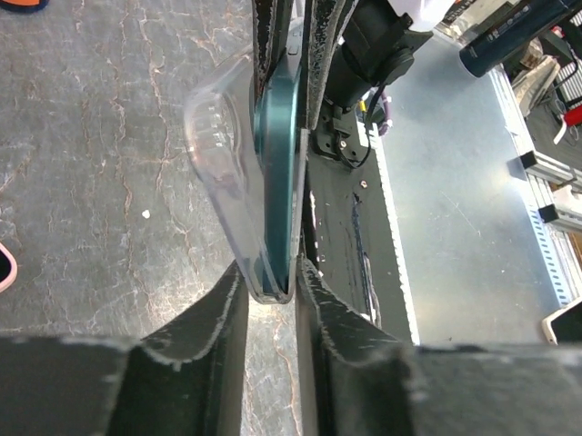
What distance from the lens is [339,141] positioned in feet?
1.562

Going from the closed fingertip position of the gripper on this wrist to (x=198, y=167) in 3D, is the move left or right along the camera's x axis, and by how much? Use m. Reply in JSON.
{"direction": "left", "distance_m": 0.017}

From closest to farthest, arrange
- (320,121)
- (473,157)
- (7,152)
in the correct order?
(7,152), (320,121), (473,157)

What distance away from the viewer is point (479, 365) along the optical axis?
0.110 ft

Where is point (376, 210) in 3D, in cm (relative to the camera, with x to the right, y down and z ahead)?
(10.2, -0.9, 47.8)

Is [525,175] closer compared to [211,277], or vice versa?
[211,277]

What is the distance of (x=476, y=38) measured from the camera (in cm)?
77.3

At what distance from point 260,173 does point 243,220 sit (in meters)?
0.014

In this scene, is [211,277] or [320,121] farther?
[320,121]

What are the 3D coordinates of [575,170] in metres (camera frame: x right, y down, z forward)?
(0.587, -0.099, 0.827)

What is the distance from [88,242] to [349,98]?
339 mm

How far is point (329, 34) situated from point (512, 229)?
0.636 metres

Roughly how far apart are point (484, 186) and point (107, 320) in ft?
1.941

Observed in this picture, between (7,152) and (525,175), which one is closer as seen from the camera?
(7,152)

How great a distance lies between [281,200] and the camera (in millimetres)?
105

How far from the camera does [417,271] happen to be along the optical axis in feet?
1.567

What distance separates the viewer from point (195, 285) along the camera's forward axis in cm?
32.5

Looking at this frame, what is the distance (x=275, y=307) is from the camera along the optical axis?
35.9 centimetres

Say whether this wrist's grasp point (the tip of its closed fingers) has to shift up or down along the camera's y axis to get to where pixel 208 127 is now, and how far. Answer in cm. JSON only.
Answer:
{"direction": "up", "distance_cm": 4.3}

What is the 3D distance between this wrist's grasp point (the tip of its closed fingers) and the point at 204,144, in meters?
0.063

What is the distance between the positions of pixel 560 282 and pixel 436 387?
2.517ft

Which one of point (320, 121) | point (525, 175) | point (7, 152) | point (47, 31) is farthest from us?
point (525, 175)

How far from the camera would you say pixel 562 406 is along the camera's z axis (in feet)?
0.104

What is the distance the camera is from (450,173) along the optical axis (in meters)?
0.608

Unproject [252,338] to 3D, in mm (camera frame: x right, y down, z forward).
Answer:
(-33, 103, 334)

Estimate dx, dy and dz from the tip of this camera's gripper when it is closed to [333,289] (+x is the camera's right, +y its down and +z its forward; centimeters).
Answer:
(5.0, 5.4, 25.2)

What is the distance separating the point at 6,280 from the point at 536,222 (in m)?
0.763
